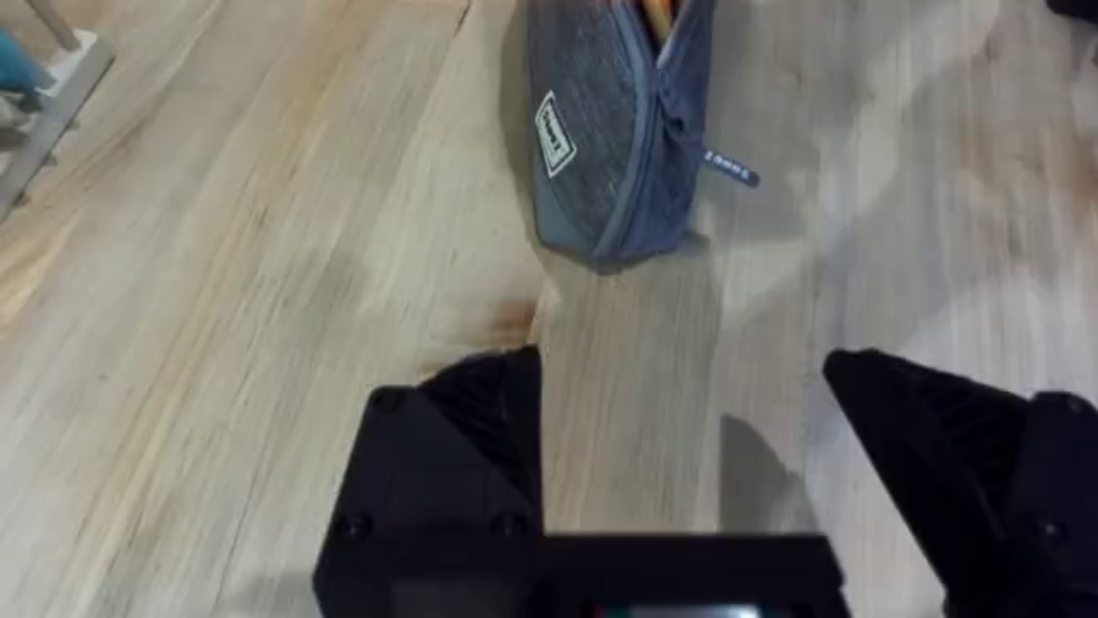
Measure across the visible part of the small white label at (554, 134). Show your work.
True size: about 3.7 cm
Edge pixels: (545, 96), (563, 168)
Apparent size = sqrt((563 - 545)^2 + (168 - 96)^2) = 74 px
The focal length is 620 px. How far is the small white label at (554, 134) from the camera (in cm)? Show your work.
Distance from the camera = focal length * true size / apparent size = 620 * 3.7 / 74 = 31.0 cm
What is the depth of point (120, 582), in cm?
24.6
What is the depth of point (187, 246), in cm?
30.6
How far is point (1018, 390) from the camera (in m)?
0.316
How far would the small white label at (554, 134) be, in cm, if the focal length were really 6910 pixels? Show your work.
Distance from the camera = focal length * true size / apparent size = 6910 * 3.7 / 74 = 345.5 cm
